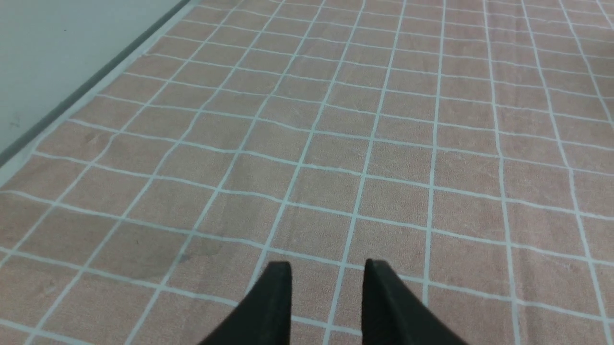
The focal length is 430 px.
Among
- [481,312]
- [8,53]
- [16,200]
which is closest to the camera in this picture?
[481,312]

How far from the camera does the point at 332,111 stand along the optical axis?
354 millimetres

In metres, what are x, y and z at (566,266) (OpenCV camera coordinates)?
(0.148, 0.051, 0.251)

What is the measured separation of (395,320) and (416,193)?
8.36 inches

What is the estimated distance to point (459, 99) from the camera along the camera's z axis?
374 mm

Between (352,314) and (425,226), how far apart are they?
78 mm

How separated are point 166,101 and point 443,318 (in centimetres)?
26.5

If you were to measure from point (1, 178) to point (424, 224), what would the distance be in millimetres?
276

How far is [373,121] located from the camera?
1.135 ft

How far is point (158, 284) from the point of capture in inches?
9.17

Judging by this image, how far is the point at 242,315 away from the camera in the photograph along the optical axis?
0.086 meters

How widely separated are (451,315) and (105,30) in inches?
15.40

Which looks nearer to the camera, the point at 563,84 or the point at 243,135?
the point at 243,135

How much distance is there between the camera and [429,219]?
0.897 feet

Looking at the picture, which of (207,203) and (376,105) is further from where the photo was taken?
(376,105)

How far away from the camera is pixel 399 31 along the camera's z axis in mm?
465

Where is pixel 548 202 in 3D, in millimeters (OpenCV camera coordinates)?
(157, 16, 288)

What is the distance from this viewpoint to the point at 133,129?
0.329 metres

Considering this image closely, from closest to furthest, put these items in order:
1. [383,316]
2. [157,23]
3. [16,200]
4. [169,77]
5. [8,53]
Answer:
[383,316] < [16,200] < [8,53] < [169,77] < [157,23]

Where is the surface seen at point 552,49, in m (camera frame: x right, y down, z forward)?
(0.249, -0.133, 0.447)

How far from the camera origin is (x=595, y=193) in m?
0.295

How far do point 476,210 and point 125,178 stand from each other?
231mm

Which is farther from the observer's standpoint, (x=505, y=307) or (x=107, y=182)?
(x=107, y=182)
